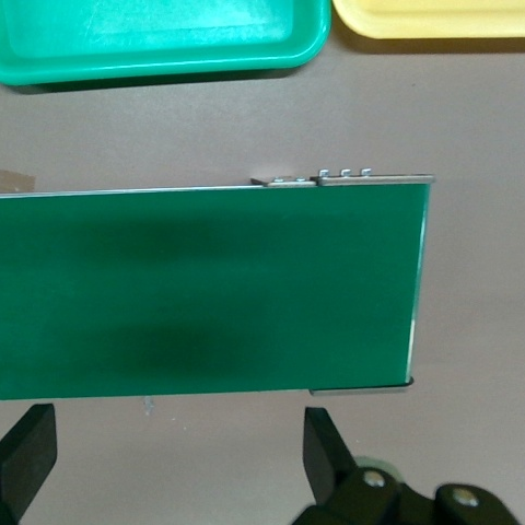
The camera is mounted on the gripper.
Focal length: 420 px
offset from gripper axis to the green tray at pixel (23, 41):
12.7 cm left and 20.7 cm up
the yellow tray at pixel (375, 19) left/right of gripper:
Right
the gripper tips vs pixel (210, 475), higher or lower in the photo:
Higher
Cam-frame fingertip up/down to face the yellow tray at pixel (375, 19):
Up
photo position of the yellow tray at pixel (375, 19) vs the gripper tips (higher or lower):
Higher
